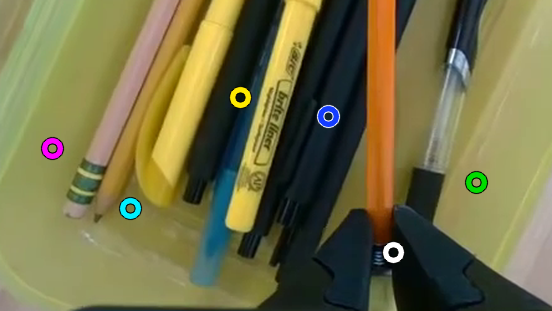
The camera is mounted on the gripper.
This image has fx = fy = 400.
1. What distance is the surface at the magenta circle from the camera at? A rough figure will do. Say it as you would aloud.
Fifteen centimetres.
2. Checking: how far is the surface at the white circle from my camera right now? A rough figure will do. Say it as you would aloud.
Nine centimetres.
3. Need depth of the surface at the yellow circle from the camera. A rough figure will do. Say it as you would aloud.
Fourteen centimetres.
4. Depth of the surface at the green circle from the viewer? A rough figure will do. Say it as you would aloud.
Fourteen centimetres.
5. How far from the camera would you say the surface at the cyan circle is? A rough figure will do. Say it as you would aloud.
Fifteen centimetres.
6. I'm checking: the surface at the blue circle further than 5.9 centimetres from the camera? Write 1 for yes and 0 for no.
1
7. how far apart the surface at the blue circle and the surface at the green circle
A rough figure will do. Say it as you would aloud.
Six centimetres.
